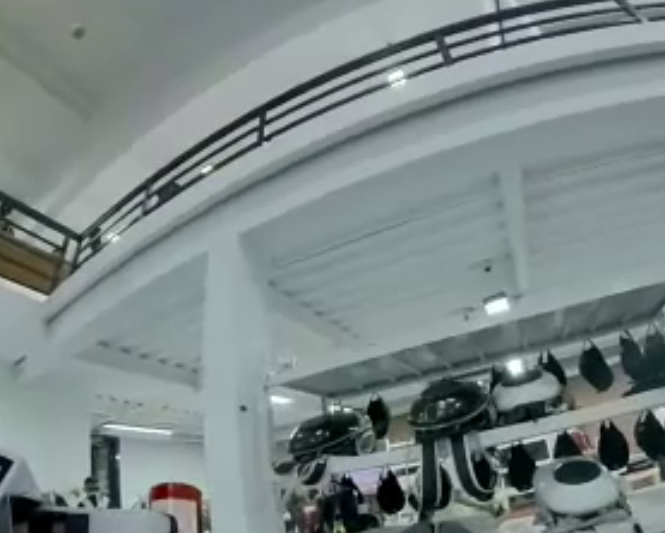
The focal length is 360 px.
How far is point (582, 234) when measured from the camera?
247.6 cm

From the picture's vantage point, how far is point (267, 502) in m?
1.361

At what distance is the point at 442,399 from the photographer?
1167 mm

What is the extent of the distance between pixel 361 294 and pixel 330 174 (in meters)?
1.542

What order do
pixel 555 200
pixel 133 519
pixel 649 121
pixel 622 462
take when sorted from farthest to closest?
pixel 555 200
pixel 649 121
pixel 622 462
pixel 133 519

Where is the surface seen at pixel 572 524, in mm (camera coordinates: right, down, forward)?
(733, 810, 787)

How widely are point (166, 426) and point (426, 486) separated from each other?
6.269m

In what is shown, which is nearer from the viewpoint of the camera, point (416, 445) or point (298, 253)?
point (416, 445)

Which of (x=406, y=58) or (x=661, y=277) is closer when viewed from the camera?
(x=661, y=277)

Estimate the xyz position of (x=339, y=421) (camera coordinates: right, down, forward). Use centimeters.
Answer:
(0.9, 70.4, 159.4)

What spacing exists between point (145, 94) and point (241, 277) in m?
3.190

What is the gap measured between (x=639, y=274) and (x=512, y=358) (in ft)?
2.710

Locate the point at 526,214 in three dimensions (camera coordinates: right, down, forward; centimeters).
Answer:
(131.0, -41.2, 231.7)

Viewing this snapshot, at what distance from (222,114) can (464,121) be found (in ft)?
11.157

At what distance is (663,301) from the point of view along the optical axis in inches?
46.21

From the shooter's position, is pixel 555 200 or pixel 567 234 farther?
pixel 567 234

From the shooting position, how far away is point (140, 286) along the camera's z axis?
2.364 m

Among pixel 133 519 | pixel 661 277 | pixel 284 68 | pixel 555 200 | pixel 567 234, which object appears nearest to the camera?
pixel 133 519

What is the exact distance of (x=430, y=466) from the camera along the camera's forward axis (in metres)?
1.042

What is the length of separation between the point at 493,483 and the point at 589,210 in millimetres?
2179

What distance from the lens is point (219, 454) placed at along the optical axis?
4.780ft

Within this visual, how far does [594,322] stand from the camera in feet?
4.380

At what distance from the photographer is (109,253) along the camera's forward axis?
262.4cm
